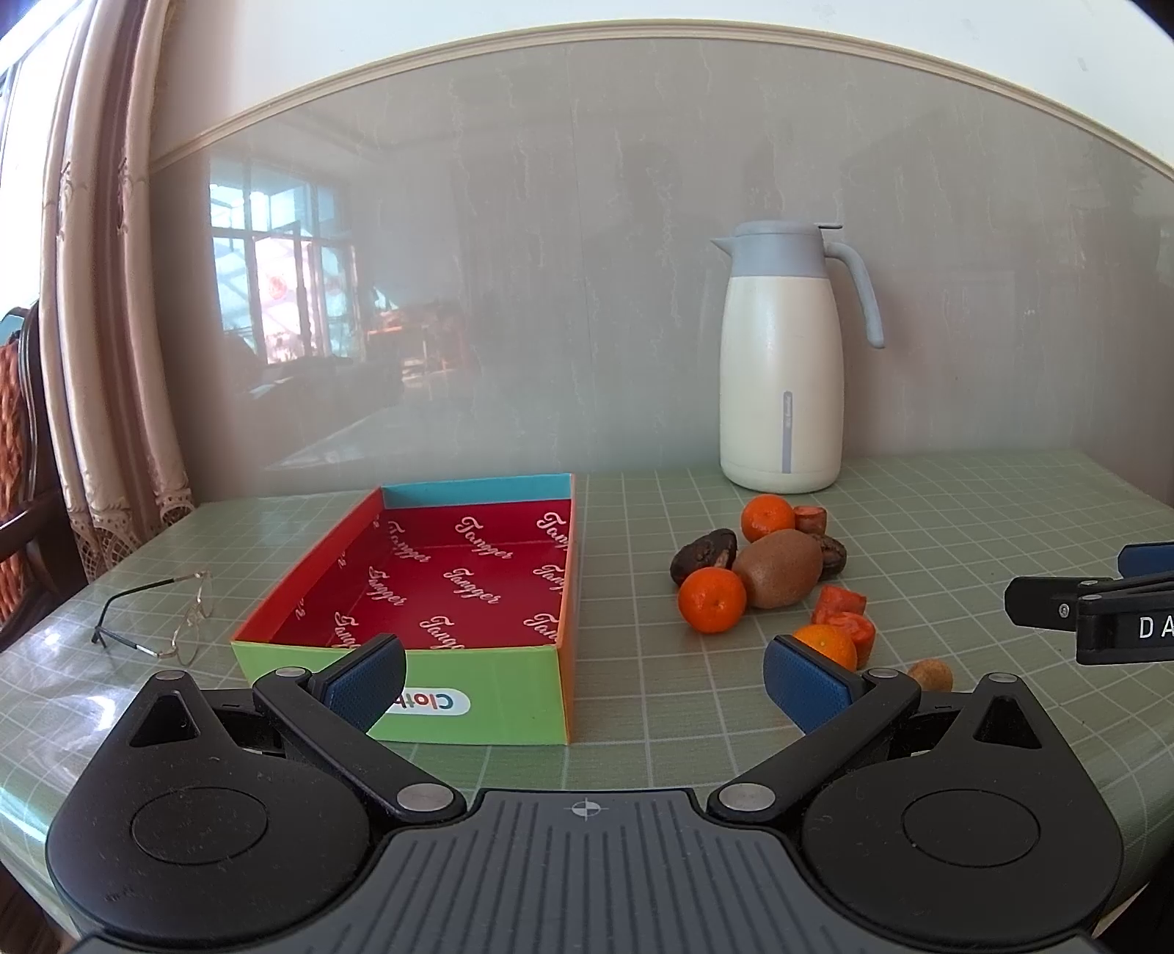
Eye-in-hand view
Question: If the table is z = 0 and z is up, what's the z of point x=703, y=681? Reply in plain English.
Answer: It's 0.0 in up.

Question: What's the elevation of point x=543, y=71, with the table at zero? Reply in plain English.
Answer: Its height is 18.4 in.

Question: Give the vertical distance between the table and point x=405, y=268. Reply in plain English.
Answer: It's 9.6 in up.

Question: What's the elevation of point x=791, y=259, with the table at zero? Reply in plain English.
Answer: Its height is 8.5 in.

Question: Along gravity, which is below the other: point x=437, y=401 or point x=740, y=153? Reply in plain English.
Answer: Point x=437, y=401 is lower.

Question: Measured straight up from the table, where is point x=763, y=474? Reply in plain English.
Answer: It's 0.7 in up.

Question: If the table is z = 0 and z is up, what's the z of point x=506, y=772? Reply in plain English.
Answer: It's 0.0 in up.

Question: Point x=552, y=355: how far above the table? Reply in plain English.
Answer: It's 4.9 in up.

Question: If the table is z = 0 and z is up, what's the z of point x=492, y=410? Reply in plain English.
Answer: It's 2.6 in up.

